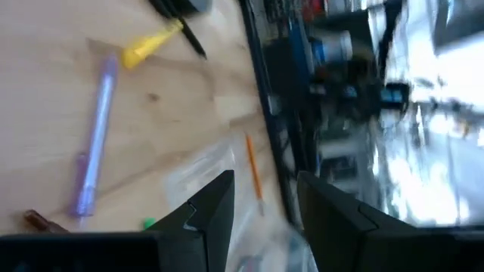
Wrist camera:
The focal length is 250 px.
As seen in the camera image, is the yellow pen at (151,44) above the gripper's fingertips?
Yes
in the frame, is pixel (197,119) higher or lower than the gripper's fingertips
Higher
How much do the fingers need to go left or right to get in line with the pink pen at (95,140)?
Left 12.1cm
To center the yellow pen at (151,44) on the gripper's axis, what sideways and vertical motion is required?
Left 10.7cm; up 6.2cm
